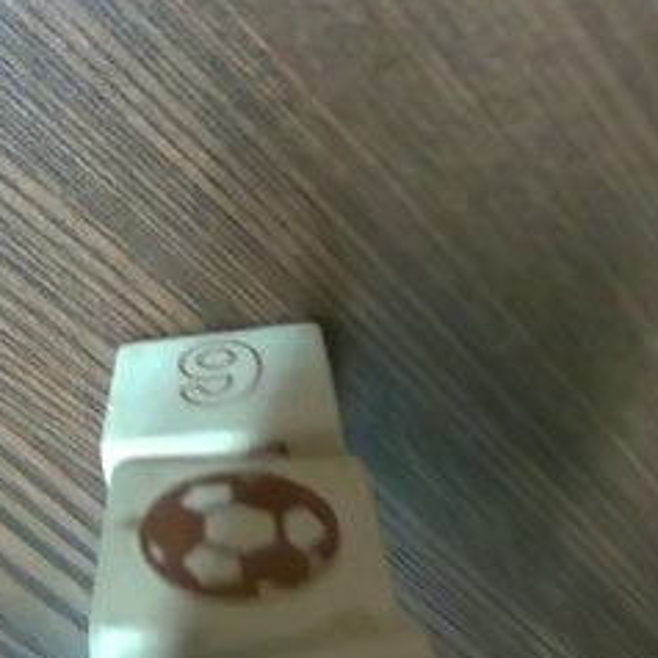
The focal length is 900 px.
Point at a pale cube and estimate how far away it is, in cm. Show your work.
Position in the image: (244, 559)
Edges: (92, 609), (389, 584)
Apparent size = sqrt((389 - 92)**2 + (609 - 584)**2) = 298 px
Actual size ~ 3.0 cm
Depth = focal length * actual size / apparent size = 900 * 3.0 / 298 = 9.1 cm
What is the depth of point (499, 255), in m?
0.134
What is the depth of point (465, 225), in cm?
13.1
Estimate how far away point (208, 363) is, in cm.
12.6
